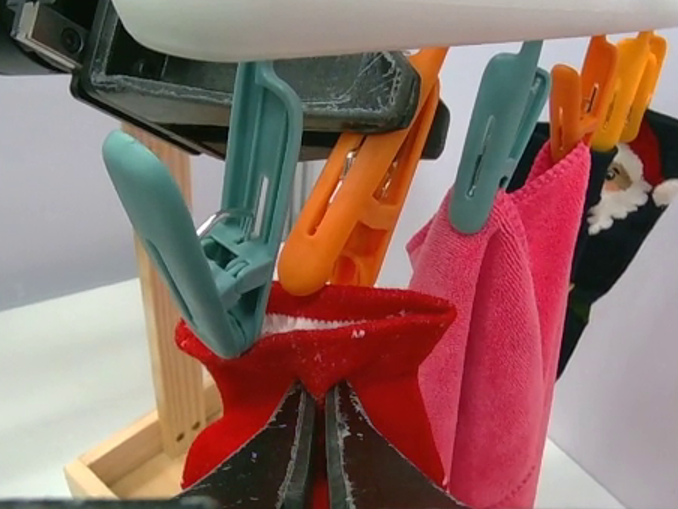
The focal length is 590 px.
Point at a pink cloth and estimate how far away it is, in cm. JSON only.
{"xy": [485, 379], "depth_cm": 23.6}
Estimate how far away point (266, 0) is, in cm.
8.2
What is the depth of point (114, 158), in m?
0.091
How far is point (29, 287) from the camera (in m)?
0.843
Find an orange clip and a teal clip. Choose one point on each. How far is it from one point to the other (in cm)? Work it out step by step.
Orange clip: at (339, 240), depth ≈ 13.5 cm
Teal clip: at (515, 86), depth ≈ 17.9 cm
Offset across the image ≈ 7.5 cm
Depth offset = 17.9 - 13.5 = 4.4 cm
Distance = √(offset across the image² + depth offset²) = √(7.5² + 4.4²) = 8.7 cm
